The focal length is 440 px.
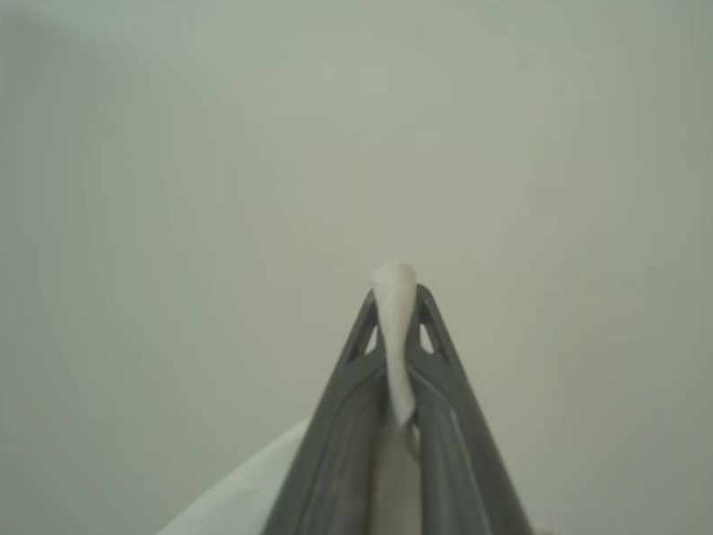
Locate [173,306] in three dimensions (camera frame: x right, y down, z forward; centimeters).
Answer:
(-19.3, 4.1, 49.6)

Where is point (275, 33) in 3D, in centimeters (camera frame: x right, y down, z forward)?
(-8.9, -25.8, 48.5)

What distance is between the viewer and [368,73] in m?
0.46

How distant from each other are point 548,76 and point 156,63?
433 millimetres

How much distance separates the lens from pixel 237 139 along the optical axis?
49.3 cm

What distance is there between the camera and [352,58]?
0.47 meters

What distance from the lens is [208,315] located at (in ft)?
1.61

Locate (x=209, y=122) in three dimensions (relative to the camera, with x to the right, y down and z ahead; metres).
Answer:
(-0.159, -0.159, 0.497)

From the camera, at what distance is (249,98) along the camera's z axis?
48.9 cm

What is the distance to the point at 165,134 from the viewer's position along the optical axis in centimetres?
50.6

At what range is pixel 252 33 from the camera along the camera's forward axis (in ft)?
1.61

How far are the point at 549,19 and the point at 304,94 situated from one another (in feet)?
0.90

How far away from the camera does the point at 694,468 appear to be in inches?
14.92

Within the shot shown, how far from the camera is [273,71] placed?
48.5cm
